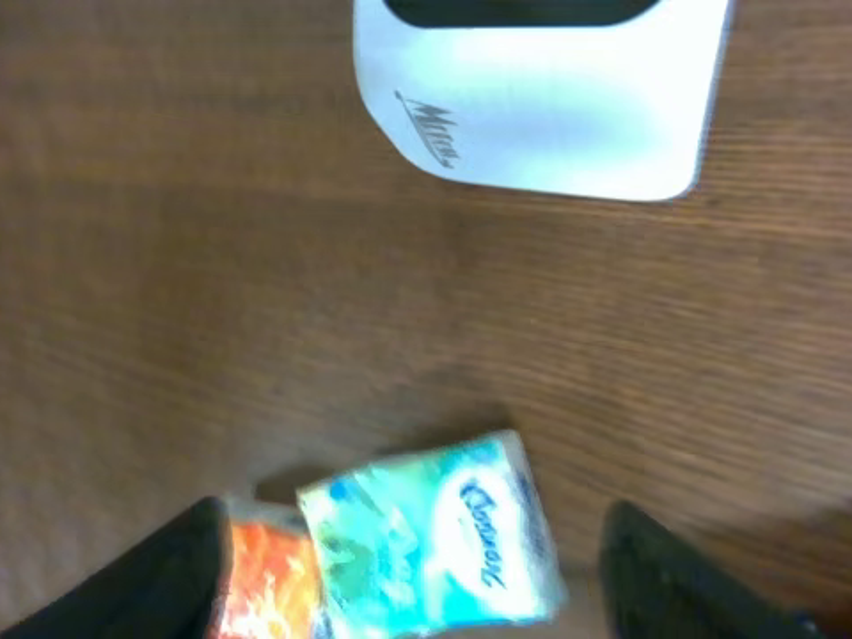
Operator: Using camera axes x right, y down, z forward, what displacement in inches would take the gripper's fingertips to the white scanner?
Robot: [1.1, -3.4, 1.6]
